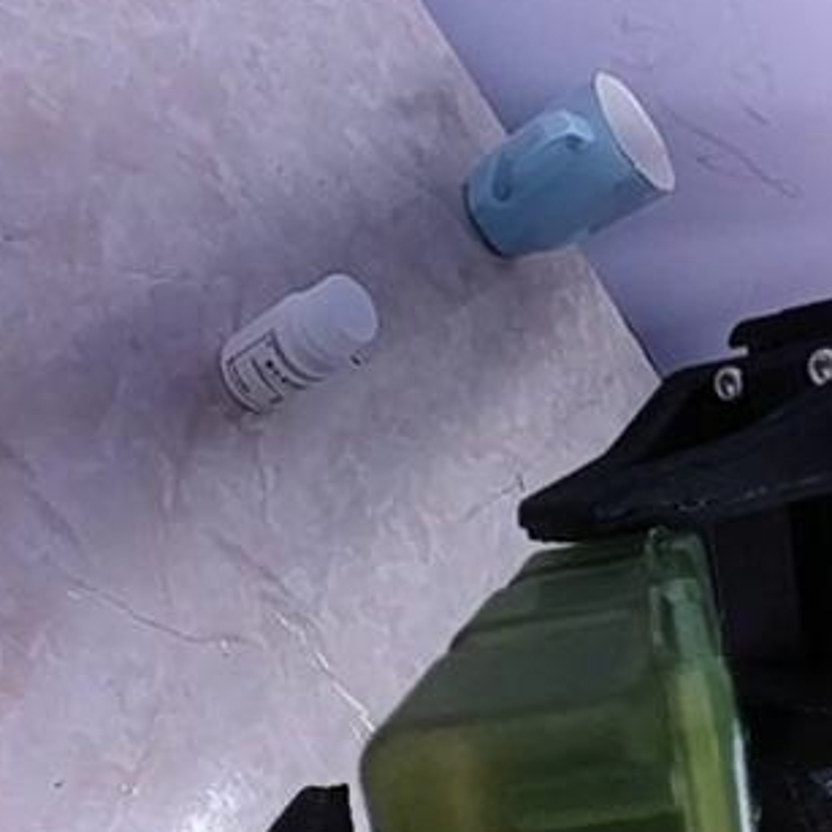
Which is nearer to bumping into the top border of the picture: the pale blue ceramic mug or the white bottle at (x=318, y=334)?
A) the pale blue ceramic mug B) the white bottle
A) the pale blue ceramic mug
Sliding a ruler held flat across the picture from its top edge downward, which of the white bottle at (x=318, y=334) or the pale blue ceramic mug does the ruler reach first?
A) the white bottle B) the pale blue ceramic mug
B) the pale blue ceramic mug
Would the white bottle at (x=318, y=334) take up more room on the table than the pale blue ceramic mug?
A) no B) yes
A) no
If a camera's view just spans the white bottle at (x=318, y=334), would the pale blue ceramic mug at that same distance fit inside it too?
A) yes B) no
B) no
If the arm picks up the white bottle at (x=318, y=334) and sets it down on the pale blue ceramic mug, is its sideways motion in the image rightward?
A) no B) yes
B) yes
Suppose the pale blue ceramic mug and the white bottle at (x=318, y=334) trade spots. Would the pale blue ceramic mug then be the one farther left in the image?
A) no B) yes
B) yes
